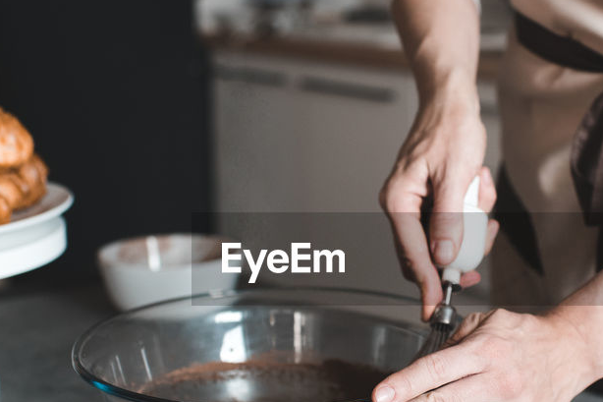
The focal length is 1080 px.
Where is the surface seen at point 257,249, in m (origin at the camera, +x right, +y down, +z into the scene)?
(-0.06, 0.06, 1.38)

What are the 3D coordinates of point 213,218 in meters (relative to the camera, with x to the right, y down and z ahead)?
(-0.25, 0.05, 3.10)

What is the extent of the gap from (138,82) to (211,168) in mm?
339

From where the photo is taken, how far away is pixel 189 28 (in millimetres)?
2909

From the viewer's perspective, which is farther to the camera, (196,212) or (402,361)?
(196,212)

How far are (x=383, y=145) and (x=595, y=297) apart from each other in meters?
1.82

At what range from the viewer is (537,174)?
1.08 meters

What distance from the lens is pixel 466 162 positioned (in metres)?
0.85

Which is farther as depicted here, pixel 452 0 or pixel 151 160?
pixel 151 160

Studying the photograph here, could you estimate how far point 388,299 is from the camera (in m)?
0.82

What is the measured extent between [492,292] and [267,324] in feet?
1.52

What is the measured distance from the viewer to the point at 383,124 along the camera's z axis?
2.50 meters

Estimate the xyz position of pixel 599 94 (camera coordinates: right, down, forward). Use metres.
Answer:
(0.27, -0.10, 0.97)

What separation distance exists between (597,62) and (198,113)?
206cm

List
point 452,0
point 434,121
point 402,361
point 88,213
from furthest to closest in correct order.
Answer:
point 88,213 → point 452,0 → point 434,121 → point 402,361

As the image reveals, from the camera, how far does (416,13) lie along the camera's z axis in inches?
41.4

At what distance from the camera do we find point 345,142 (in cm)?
263

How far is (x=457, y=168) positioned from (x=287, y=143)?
198cm

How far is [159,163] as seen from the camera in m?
2.91

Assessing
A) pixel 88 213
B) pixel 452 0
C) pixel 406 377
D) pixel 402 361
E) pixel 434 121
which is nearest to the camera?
pixel 406 377

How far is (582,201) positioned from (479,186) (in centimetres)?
18

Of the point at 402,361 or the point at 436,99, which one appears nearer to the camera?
the point at 402,361

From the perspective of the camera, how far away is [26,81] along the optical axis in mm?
2658
